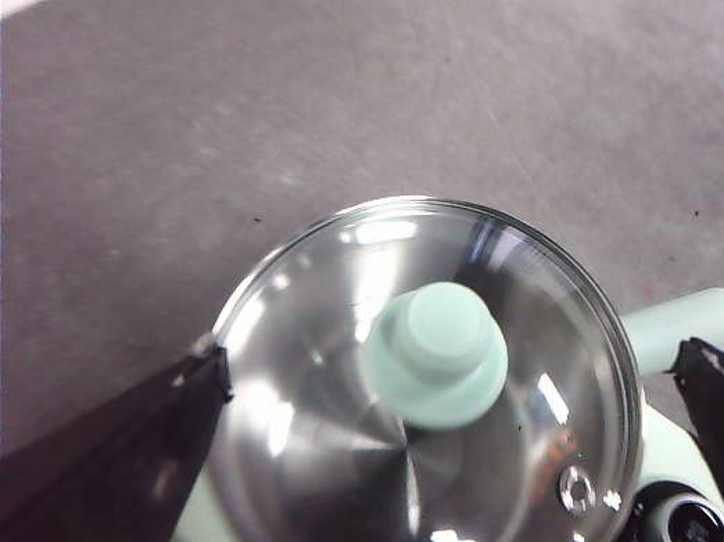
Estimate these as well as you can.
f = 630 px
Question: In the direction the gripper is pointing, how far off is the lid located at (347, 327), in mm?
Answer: Roughly 94 mm ahead of the tips.

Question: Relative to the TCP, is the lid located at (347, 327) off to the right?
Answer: No

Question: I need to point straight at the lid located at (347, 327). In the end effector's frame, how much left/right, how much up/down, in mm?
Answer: To line the gripper up with the lid located at (347, 327) in its own frame, it should move 40 mm left and 49 mm down.

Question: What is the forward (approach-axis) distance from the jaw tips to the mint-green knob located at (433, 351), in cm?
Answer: Around 6 cm forward.

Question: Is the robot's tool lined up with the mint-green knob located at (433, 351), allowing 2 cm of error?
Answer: No

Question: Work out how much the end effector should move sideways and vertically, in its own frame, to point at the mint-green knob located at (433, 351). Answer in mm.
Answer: Move the gripper 7 mm left and 38 mm down.

